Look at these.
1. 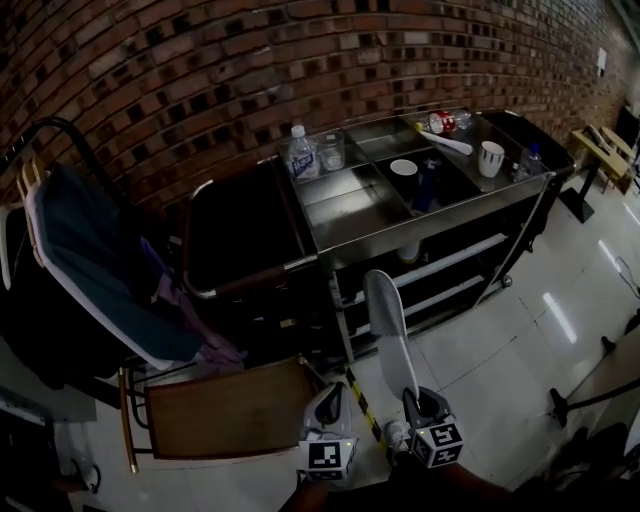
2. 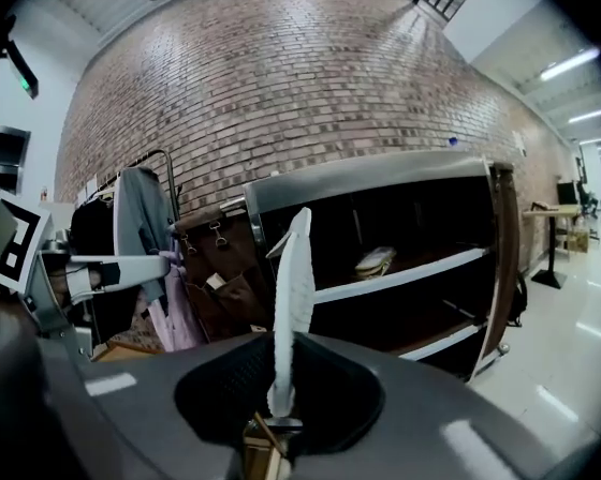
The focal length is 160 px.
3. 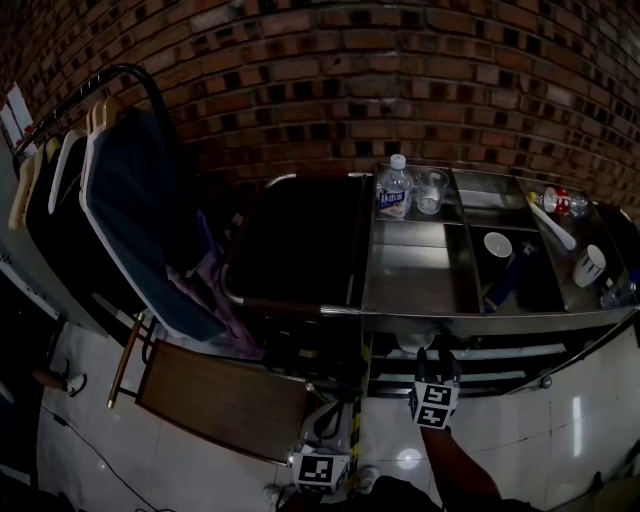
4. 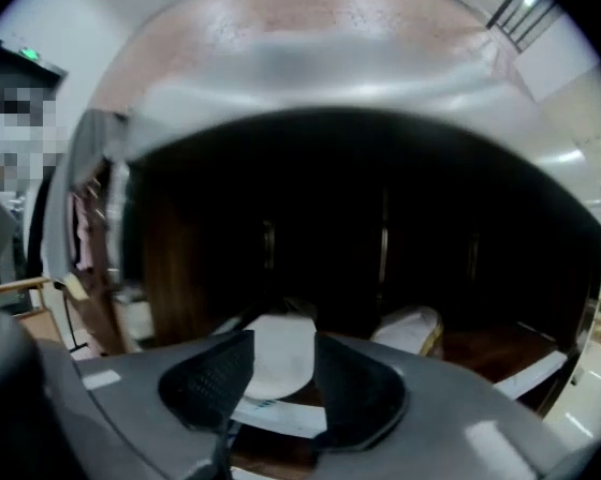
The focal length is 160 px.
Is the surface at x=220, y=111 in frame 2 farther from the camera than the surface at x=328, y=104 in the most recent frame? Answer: Yes
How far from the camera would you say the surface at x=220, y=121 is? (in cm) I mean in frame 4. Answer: About 7.4 centimeters
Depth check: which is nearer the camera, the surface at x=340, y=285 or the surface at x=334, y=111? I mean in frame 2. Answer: The surface at x=340, y=285
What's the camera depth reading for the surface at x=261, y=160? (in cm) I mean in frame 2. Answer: About 80.6 centimeters
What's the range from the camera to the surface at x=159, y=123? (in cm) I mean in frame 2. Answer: About 75.5 centimeters
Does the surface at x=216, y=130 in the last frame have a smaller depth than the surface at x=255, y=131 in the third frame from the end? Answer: Yes
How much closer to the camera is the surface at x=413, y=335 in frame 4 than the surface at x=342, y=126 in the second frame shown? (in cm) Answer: 62.3 centimeters
